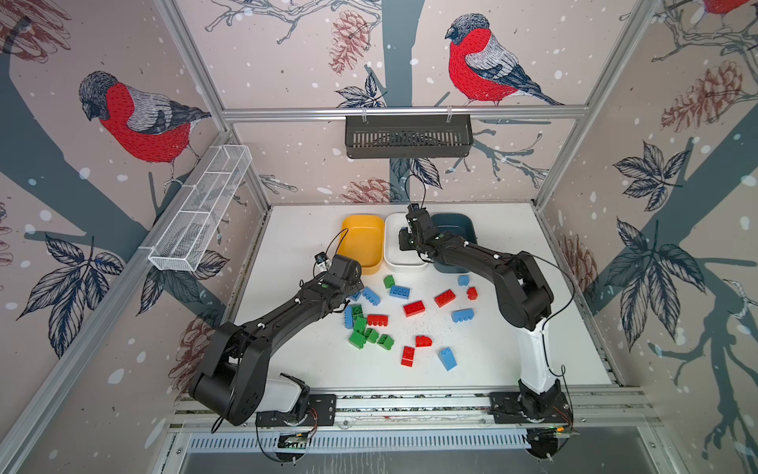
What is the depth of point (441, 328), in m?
0.889
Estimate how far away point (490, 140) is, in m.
1.052
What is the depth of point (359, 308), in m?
0.891
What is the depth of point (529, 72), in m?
0.879
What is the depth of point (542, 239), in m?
1.113
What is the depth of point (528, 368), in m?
0.632
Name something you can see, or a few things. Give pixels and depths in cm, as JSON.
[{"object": "red lego brick", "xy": [471, 292], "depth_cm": 94.0}, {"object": "small green lego brick", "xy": [389, 281], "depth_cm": 97.4}, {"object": "blue lego brick", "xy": [396, 291], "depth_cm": 94.9}, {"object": "green lego brick", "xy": [385, 341], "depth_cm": 83.9}, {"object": "red lego brick", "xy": [407, 359], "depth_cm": 82.2}, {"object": "green lego brick", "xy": [371, 335], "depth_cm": 85.2}]
